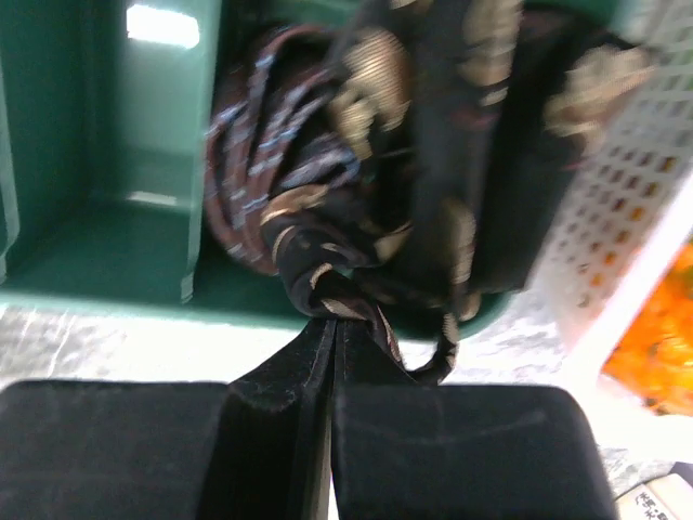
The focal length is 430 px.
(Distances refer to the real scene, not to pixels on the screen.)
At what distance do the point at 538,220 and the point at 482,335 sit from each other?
0.559 ft

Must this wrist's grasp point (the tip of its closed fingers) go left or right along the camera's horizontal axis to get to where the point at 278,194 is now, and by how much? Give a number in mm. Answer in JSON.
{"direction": "left", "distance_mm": 20}

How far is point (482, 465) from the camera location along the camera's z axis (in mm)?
30

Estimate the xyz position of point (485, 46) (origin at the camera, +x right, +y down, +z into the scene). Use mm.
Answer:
(31, -50, 99)

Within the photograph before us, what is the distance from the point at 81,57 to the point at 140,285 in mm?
103

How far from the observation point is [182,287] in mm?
152

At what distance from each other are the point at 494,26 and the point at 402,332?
0.107 metres

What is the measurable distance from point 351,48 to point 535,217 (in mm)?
74

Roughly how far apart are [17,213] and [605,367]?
24.1 cm

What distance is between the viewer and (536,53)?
0.121 meters

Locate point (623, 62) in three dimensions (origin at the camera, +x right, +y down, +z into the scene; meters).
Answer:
(0.071, -0.052, 0.111)

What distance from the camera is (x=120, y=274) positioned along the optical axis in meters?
0.156

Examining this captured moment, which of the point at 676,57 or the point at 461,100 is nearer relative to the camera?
the point at 461,100

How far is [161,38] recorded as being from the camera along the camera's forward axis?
0.180 metres

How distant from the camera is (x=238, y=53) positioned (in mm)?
149

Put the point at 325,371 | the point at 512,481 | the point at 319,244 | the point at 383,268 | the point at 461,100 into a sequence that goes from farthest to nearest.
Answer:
the point at 383,268 → the point at 319,244 → the point at 461,100 → the point at 325,371 → the point at 512,481

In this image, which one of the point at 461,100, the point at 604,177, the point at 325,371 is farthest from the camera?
the point at 604,177

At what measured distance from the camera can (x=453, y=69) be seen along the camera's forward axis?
0.107m

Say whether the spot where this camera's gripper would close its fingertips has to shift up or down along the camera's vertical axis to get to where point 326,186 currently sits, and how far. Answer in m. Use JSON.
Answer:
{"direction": "up", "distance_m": 0.042}

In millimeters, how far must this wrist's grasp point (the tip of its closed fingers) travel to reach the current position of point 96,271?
91

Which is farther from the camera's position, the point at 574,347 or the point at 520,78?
the point at 574,347

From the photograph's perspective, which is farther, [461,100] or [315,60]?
[315,60]

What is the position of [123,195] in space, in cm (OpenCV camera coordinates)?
(-11.2, -3.0, 20.5)

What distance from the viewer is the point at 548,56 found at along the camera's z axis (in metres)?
0.120

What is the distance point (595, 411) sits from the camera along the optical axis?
0.603 feet

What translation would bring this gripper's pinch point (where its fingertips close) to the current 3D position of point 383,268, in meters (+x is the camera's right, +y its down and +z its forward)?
(0.016, -0.015, 0.005)

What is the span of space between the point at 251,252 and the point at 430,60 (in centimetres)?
9.1
